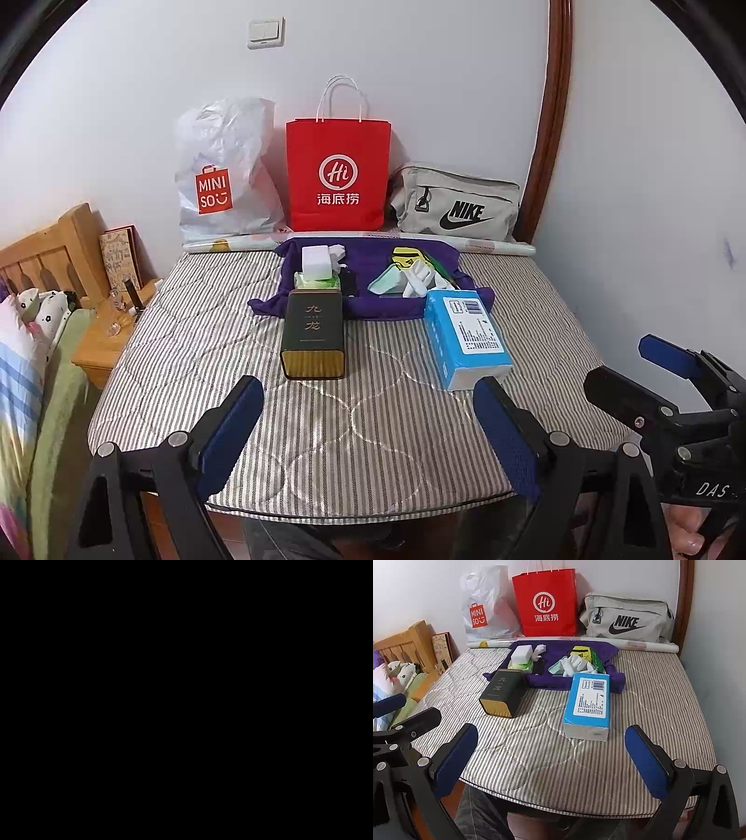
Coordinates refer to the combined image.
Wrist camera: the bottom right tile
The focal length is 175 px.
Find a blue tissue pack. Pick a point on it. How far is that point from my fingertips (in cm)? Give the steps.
Where the fingertips would meet: at (553, 723), depth ≈ 12.9 cm
Blue tissue pack: at (587, 703), depth ≈ 34.8 cm
Forward = object depth - fingertip depth = 34.8 - 12.9 = 21.9 cm
Right of the fingertips ≈ 7.2 cm
Down from the fingertips ≈ 2.1 cm
Distance = sqrt(forward^2 + right^2 + down^2) = sqrt(21.9^2 + 7.2^2 + 2.1^2) = 23.1 cm
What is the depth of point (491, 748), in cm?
35.1
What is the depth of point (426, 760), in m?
0.065
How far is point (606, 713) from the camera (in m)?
0.325
